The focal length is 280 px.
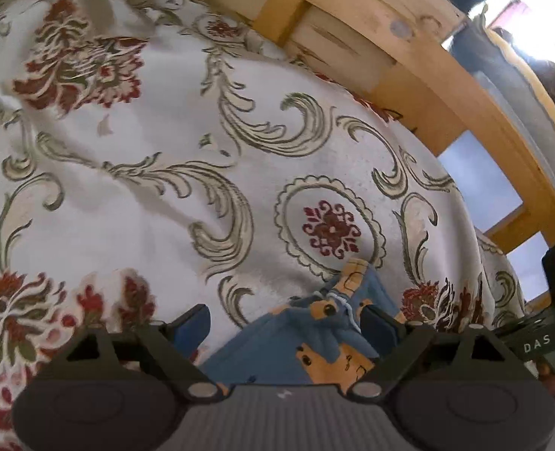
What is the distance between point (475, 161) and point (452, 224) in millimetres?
163

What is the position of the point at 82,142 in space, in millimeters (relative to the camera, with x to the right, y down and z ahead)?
(-147, -64, 167)

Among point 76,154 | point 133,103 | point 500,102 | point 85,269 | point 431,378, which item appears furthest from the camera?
point 500,102

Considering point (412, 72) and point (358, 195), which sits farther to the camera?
point (412, 72)

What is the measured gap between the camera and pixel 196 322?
0.114 metres

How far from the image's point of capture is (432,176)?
0.731ft

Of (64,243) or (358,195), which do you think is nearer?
(64,243)

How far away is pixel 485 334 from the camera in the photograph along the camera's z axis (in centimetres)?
7.3

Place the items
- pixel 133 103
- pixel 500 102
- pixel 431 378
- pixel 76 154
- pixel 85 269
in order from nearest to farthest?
pixel 431 378
pixel 85 269
pixel 76 154
pixel 133 103
pixel 500 102

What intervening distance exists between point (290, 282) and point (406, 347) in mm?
116

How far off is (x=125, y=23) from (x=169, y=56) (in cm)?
15.9

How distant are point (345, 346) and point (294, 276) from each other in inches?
2.31

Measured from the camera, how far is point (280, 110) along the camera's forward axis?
199 mm

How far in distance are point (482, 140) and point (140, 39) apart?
0.403m

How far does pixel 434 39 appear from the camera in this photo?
24.3cm

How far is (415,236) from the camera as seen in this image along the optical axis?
0.650 feet

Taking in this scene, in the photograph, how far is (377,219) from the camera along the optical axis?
0.194 meters

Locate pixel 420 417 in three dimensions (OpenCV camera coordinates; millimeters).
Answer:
(30, 40, 44)

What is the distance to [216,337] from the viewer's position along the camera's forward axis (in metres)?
0.156

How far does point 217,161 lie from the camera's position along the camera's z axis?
20.1 cm

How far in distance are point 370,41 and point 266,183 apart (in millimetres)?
261

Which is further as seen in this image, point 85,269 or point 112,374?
point 85,269

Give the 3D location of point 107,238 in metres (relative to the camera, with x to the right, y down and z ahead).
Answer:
(-0.097, 0.006, 0.139)
